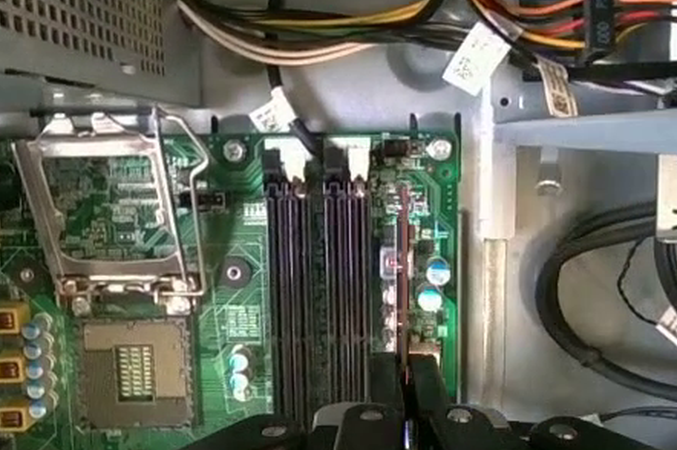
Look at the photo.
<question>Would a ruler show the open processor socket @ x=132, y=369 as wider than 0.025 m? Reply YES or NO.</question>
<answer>YES</answer>
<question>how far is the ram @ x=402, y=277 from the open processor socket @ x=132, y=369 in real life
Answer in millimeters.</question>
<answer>It's about 105 mm.</answer>
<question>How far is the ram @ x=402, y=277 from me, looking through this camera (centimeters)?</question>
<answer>I'd estimate 21.0 cm.</answer>
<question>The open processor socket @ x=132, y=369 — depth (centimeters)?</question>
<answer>22.1 cm, roughly.</answer>
